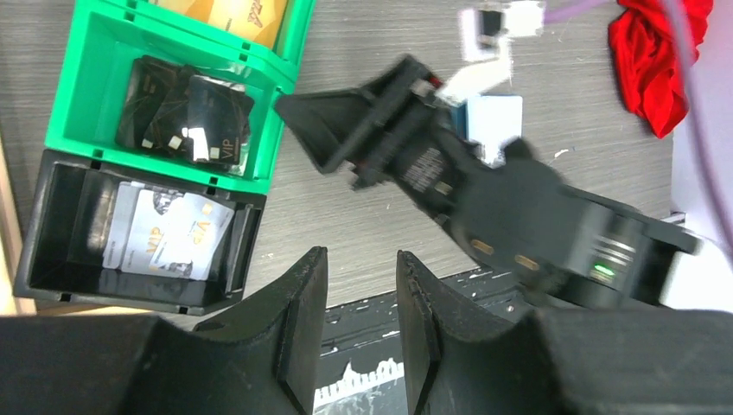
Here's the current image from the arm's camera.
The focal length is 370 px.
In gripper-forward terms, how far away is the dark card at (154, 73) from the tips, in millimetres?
Approx. 255mm.

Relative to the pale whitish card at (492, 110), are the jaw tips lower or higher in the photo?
Lower.

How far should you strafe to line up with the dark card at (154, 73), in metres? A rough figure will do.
Left 0.21m.

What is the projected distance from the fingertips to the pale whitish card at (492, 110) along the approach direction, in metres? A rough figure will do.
Approx. 0.34m.

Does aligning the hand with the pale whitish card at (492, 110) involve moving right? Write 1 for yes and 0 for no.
1

